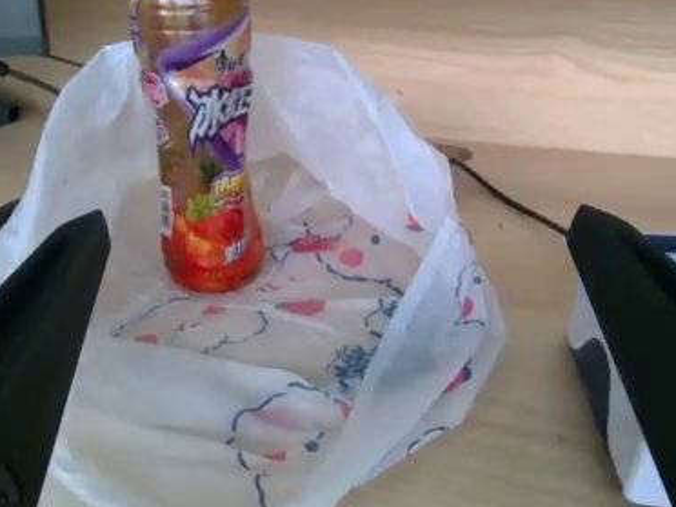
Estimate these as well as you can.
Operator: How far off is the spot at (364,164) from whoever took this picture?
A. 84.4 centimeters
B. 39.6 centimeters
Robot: B
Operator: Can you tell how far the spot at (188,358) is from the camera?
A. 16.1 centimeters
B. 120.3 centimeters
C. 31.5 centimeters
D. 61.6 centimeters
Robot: C
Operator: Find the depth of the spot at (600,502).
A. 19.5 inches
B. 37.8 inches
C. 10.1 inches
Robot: C
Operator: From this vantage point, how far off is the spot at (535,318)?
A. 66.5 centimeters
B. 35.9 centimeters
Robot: B
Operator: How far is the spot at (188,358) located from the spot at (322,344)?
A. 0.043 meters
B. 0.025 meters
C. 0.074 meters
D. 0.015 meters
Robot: C
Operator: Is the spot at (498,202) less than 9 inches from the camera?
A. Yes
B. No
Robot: B
